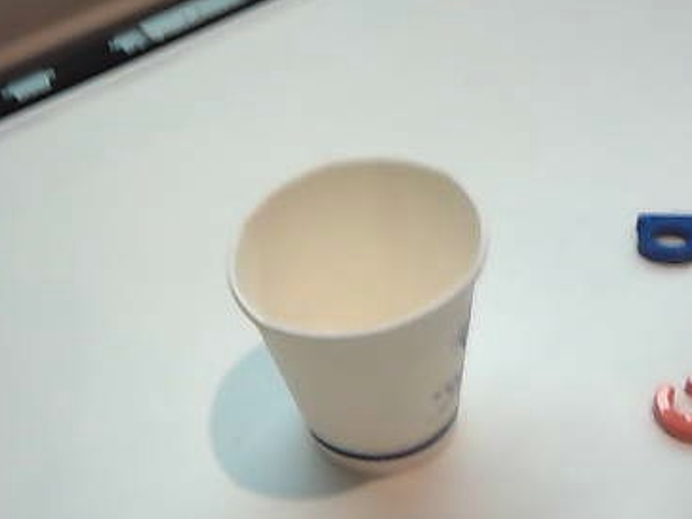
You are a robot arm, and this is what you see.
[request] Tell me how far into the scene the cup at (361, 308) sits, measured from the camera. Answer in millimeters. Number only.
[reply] 295
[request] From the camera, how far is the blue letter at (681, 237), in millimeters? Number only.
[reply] 343
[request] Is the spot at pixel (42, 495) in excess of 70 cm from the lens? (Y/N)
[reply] N
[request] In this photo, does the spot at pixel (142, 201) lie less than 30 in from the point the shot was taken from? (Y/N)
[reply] Y
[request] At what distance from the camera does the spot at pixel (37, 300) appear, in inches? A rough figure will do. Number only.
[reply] 14
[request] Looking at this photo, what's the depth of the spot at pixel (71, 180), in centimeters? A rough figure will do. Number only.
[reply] 43
